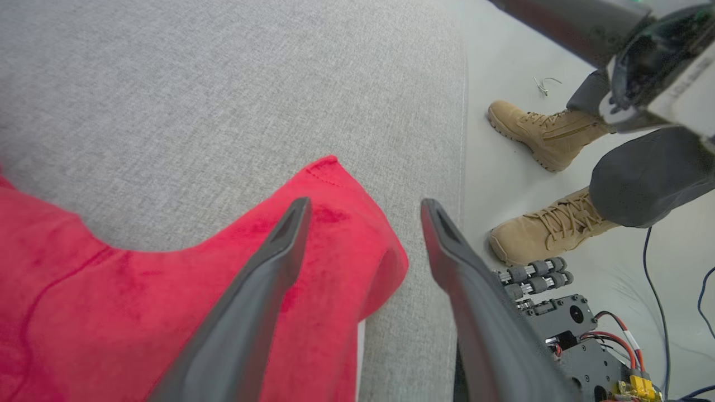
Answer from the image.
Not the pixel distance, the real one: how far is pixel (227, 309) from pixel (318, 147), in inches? 4.3
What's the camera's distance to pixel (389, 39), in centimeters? 25.2
